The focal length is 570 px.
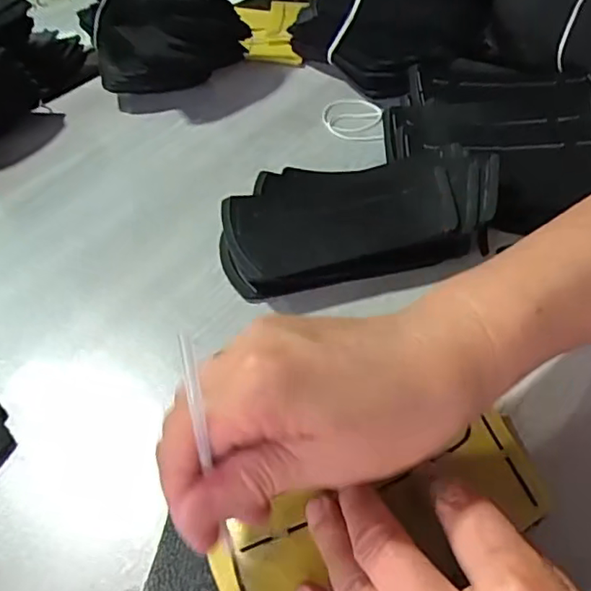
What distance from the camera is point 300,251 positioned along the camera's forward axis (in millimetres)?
340

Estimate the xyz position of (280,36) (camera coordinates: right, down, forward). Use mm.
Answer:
(-16, -272, 598)

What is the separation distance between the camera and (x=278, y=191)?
0.380 m

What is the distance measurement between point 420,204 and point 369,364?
18.0 cm

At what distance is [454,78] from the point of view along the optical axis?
0.450 meters

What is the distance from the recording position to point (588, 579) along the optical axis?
26.8 cm

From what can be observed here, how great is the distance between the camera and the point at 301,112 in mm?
509

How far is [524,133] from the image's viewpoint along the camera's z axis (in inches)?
15.40

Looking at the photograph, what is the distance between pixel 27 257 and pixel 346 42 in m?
0.317

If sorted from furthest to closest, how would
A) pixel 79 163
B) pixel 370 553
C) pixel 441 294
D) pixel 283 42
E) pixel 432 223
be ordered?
pixel 283 42
pixel 79 163
pixel 432 223
pixel 441 294
pixel 370 553

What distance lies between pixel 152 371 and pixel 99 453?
50mm

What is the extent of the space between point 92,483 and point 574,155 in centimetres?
35.4

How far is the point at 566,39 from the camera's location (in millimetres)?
454

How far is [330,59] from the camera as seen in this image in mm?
524

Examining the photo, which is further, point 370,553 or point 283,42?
point 283,42

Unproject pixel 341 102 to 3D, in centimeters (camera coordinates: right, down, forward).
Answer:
(4.1, -17.2, 50.4)

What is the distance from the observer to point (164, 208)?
0.423m

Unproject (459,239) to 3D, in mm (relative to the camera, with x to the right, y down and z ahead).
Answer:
(99, -34, 341)

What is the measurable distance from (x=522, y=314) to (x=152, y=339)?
0.206 metres

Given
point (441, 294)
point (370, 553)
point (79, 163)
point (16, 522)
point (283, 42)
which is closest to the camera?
point (370, 553)

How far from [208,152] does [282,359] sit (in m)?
0.317

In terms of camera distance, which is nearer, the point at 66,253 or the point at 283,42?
the point at 66,253

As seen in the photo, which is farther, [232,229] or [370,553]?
[232,229]
